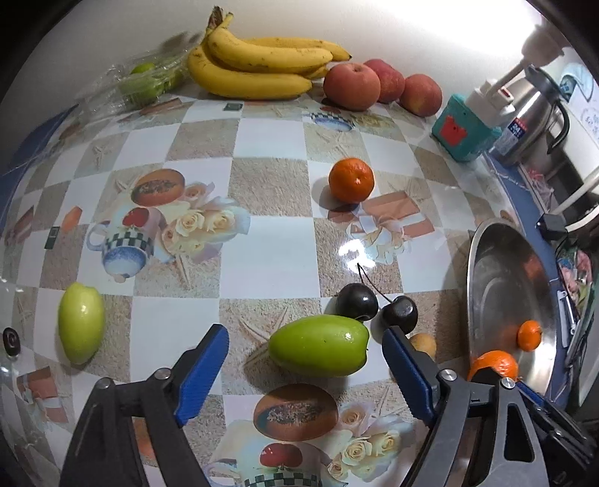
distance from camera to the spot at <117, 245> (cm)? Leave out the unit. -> 13.7
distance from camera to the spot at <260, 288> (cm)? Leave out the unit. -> 14.8
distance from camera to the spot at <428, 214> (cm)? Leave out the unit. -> 20.0
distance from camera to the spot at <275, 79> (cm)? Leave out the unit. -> 20.4
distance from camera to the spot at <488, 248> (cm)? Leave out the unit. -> 19.8
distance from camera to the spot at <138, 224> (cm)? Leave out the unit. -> 14.6
